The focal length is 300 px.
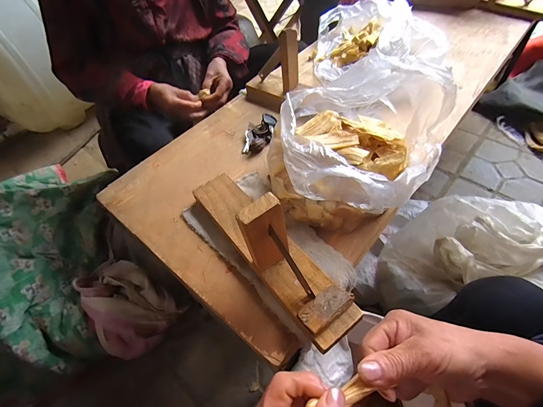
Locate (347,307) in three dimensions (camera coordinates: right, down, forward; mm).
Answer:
(79, 109, 310)

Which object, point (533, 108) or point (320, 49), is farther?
point (533, 108)

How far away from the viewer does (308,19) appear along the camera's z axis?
1167 millimetres

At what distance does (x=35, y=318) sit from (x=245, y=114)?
69.4 centimetres

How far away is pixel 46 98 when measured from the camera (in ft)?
3.752

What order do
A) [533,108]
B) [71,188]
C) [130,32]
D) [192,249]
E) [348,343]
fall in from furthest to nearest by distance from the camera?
1. [533,108]
2. [71,188]
3. [130,32]
4. [348,343]
5. [192,249]

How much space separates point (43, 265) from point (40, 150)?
81.0cm

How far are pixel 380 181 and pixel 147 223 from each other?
0.328 m

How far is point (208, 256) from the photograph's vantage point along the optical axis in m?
0.395

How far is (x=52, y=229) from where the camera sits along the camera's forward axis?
2.609 ft

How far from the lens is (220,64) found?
2.395 feet

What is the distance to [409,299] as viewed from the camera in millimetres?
622

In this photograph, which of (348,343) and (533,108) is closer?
(348,343)

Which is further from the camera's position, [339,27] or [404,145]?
[339,27]

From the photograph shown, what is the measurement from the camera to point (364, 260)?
2.811 feet

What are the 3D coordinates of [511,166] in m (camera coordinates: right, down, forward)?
(0.861, -0.131, 1.071)

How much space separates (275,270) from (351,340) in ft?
0.691

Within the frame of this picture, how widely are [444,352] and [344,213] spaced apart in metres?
0.184

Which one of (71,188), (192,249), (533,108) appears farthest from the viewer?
(533,108)

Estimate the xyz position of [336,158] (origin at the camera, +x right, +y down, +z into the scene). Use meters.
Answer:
(0.069, -0.048, 0.318)

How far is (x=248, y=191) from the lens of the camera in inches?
17.90

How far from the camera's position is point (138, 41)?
700mm

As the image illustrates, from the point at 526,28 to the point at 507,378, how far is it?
2.736 ft
